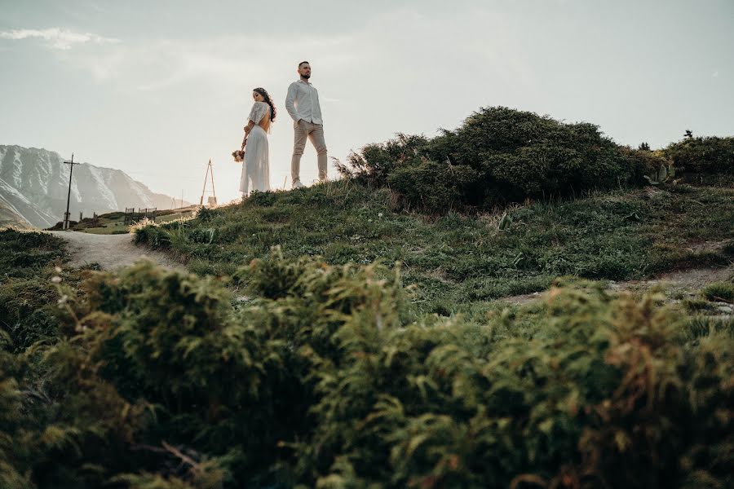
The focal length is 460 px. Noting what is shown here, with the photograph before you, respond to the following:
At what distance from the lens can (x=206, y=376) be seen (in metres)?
2.50

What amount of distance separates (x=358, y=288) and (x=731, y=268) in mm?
6763

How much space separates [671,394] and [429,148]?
1108 cm

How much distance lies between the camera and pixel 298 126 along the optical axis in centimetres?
1352

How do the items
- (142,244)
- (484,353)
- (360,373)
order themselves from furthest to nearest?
1. (142,244)
2. (484,353)
3. (360,373)

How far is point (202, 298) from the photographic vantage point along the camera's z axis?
2629 mm

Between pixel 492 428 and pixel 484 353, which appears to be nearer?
pixel 492 428

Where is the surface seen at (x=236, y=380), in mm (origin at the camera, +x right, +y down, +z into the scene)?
(-730, 758, 2555)

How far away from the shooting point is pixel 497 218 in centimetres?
1028

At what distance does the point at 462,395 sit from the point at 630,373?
743mm

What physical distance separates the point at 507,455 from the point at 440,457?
29 centimetres

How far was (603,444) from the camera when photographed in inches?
70.0

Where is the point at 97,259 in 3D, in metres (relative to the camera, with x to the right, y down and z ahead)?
(-5.39, 0.30, 9.15)

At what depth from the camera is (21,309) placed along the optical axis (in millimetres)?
5961

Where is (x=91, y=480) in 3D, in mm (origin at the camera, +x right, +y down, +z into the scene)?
(-1368, 1173, 2275)

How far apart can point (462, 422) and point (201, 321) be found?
154 centimetres

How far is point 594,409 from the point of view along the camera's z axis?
1868 mm

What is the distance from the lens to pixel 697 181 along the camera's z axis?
1245 cm

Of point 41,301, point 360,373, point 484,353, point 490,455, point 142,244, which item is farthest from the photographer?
point 142,244

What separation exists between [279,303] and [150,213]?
28.4 m

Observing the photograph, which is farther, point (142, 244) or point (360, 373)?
point (142, 244)

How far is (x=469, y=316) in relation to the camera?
18.0 ft

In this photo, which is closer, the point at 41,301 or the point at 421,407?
the point at 421,407
